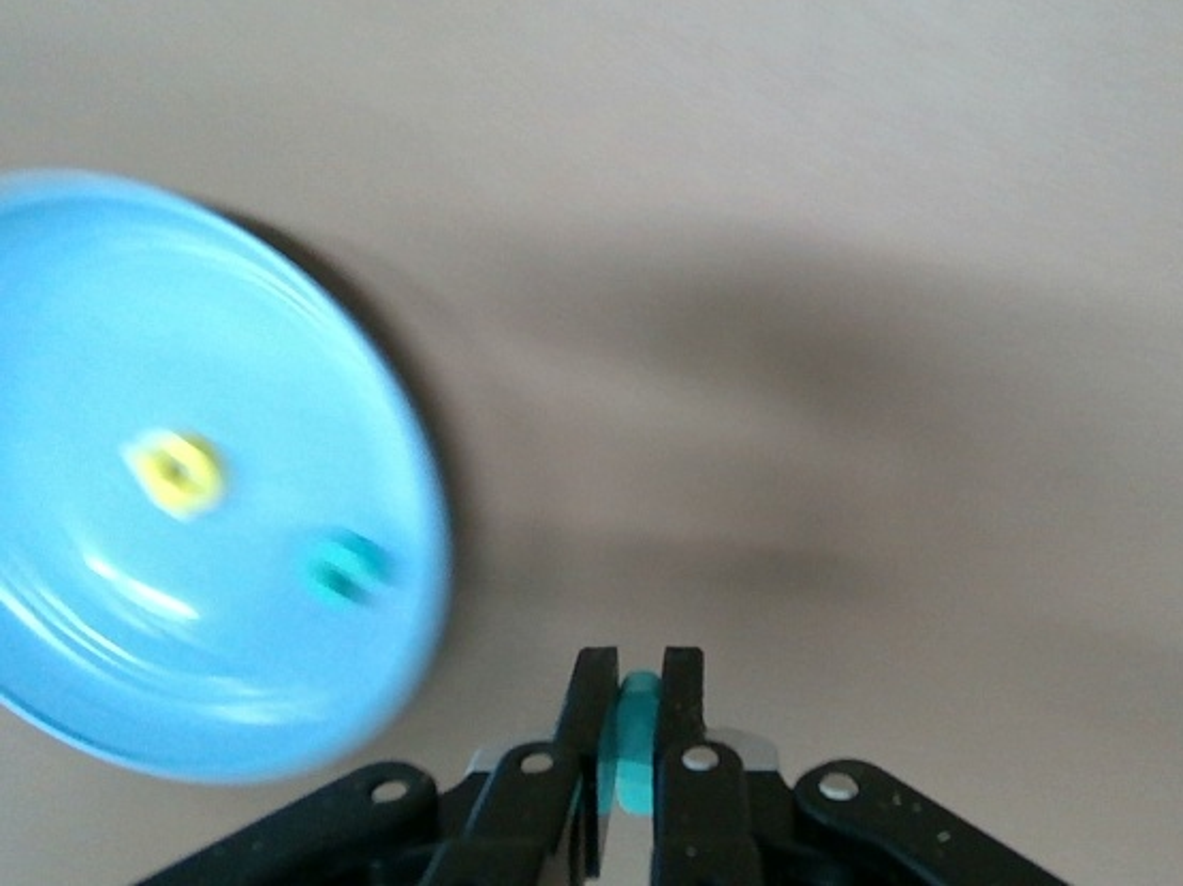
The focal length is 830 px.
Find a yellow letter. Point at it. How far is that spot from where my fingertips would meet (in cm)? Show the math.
Where the fingertips would meet: at (638, 695), depth ≈ 16.4 cm
Yellow letter: at (178, 475), depth ≈ 26.7 cm
Ahead = object depth - fingertip depth = 26.7 - 16.4 = 10.3 cm
Right of the fingertips ≈ -15.6 cm
Down from the fingertips ≈ -3.2 cm
Distance = √(ahead² + right² + down²) = √(10.3² + (-15.6)² + (-3.2)²) = 19.0 cm
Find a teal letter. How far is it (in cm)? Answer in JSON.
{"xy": [351, 566], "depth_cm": 26.4}
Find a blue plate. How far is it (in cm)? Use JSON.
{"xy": [129, 289], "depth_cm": 25.6}
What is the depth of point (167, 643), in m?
0.29
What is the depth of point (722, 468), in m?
0.25
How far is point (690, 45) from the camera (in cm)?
22.0
